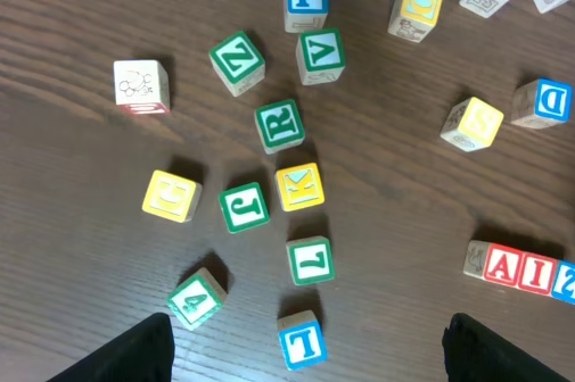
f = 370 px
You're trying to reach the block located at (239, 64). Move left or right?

left

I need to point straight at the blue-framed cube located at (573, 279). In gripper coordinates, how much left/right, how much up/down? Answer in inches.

right by 8.4 in, down by 4.3 in

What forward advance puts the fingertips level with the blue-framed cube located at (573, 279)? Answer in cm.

16.7 cm

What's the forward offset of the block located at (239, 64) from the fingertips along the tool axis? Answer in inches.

8.3 in

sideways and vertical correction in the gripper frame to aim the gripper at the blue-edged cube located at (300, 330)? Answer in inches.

left by 0.2 in, down by 5.0 in

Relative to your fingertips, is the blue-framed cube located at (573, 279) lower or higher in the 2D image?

higher

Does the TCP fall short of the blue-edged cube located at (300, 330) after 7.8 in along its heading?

no

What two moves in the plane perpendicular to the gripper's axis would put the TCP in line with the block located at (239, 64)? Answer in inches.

left by 1.9 in, up by 1.8 in

